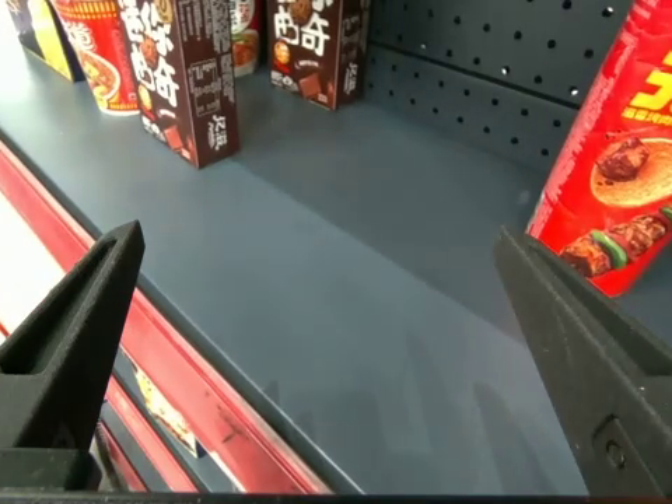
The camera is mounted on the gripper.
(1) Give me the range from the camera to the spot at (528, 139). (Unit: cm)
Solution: approx. 39.5 centimeters
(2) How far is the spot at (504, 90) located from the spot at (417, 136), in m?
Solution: approx. 0.085 meters
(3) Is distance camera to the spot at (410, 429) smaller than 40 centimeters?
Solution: yep
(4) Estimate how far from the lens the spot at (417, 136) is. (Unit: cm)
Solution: approx. 44.6 centimeters
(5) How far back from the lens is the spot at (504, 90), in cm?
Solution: approx. 39.2 centimeters
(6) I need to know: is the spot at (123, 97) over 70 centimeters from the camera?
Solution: nope
